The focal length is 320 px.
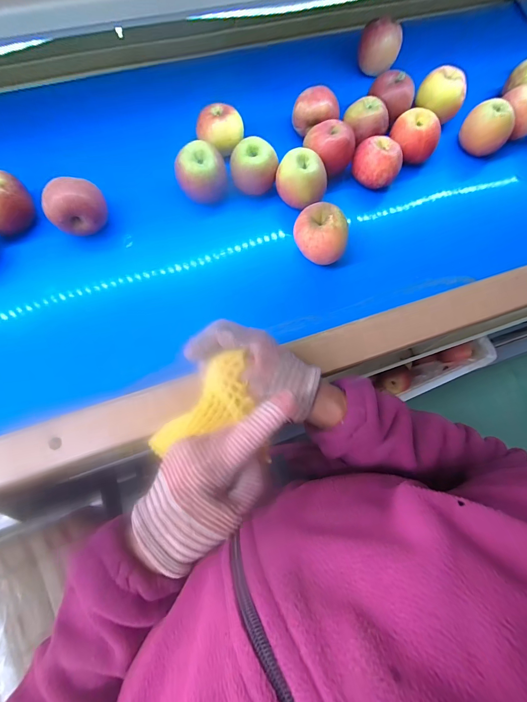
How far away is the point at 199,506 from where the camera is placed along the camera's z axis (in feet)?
0.723

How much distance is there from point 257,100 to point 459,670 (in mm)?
927

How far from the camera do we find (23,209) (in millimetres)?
431

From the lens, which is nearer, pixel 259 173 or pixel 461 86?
pixel 259 173

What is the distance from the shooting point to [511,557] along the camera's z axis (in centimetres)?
15.4

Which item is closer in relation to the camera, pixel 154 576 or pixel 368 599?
pixel 368 599

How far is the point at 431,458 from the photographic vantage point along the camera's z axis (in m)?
0.286

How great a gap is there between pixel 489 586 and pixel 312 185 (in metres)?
0.453

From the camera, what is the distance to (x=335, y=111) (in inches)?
19.24

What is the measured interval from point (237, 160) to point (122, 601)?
1.607ft

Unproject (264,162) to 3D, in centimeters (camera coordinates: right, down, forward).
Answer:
(0.1, -25.8, 44.3)

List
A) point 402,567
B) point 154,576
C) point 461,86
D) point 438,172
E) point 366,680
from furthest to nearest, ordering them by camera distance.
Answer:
point 438,172 → point 461,86 → point 154,576 → point 402,567 → point 366,680

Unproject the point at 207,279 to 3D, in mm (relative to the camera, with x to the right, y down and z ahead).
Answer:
(-139, -177, 808)

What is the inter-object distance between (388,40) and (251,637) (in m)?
0.799

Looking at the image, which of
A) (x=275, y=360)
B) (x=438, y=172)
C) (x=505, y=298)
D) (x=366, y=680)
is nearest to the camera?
(x=366, y=680)

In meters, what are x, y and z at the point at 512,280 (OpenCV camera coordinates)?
(0.336, -0.095, 0.437)

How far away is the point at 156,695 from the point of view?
0.565ft

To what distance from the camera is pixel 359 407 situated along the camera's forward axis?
0.275 m

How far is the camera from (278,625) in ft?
0.491

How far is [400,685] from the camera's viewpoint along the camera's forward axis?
0.400ft

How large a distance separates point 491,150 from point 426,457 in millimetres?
526

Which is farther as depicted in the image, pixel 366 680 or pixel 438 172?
pixel 438 172

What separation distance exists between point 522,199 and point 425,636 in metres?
0.782
